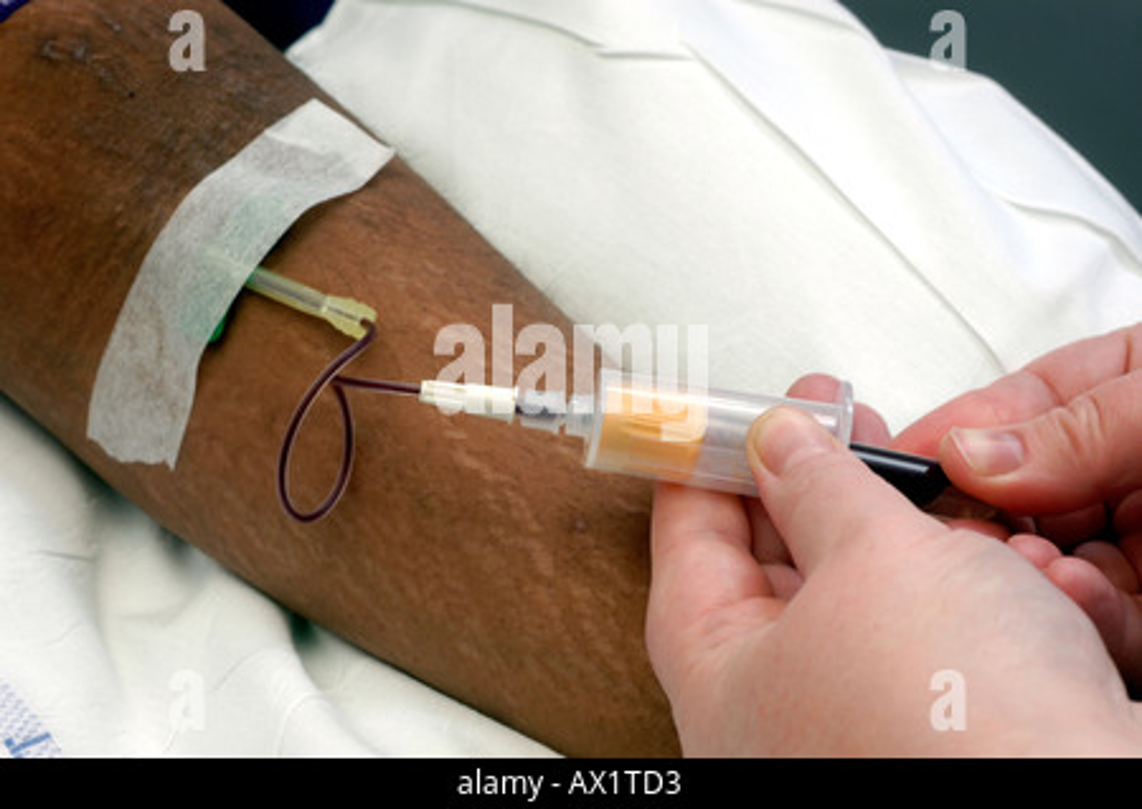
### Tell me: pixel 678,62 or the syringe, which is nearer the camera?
syringe

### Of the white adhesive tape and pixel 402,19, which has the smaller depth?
white adhesive tape

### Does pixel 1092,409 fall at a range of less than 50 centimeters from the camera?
yes

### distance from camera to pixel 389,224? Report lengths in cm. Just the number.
37.9

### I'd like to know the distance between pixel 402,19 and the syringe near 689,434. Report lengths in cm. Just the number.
17.9

